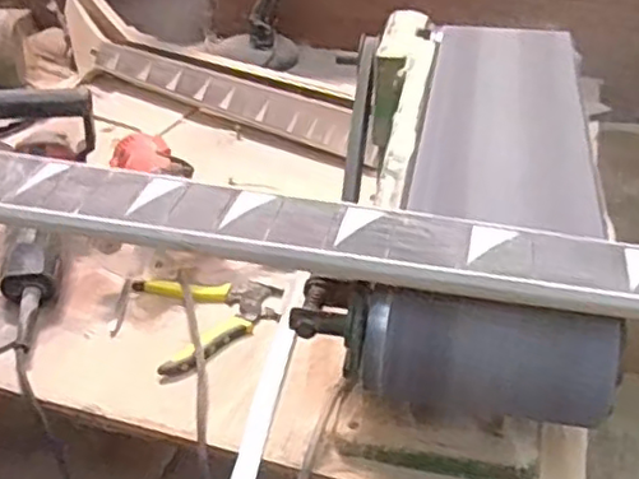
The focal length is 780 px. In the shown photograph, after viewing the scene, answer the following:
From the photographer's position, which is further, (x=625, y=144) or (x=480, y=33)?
(x=625, y=144)

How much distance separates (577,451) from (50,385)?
44.5 centimetres

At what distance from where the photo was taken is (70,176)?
39.9cm

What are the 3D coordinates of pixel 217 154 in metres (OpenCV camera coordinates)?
(-0.136, -0.113, 1.030)

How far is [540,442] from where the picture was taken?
2.079 feet

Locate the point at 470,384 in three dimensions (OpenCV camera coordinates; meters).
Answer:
(0.068, 0.066, 0.357)

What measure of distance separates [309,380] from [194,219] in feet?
1.155

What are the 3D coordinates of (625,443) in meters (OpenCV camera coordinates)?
(0.597, 0.401, 1.552)

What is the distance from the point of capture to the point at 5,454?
146.9 centimetres

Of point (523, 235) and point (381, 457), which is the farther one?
point (381, 457)

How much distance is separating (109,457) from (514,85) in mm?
885

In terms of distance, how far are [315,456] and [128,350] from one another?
214mm

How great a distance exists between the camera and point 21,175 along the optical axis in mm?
397

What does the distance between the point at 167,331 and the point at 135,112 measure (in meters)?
0.496

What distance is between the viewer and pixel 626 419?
5.266 feet

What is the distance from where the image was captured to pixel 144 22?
52.84 inches

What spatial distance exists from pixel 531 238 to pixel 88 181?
222 millimetres

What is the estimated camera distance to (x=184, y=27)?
136.2cm

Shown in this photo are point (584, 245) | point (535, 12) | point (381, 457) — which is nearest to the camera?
point (584, 245)

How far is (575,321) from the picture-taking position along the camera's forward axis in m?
0.348

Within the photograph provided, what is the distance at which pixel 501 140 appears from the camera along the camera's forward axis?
48.7cm

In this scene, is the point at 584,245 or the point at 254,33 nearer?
the point at 584,245

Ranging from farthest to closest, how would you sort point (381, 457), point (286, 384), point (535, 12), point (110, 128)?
point (535, 12), point (110, 128), point (286, 384), point (381, 457)
